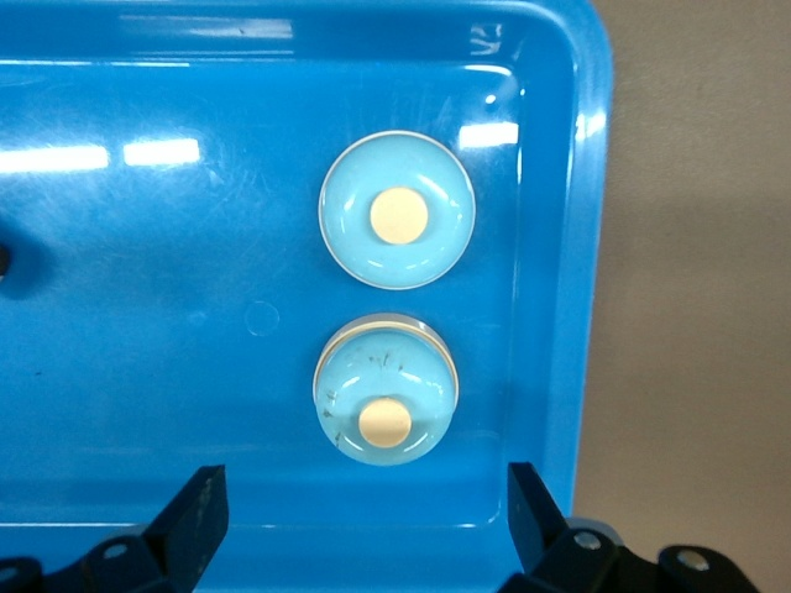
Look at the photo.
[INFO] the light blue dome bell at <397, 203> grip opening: 5.9 centimetres
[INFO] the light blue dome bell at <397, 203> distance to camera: 16.3 centimetres
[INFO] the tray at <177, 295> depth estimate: 21.3 centimetres
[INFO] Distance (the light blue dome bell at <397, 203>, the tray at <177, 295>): 11.5 centimetres
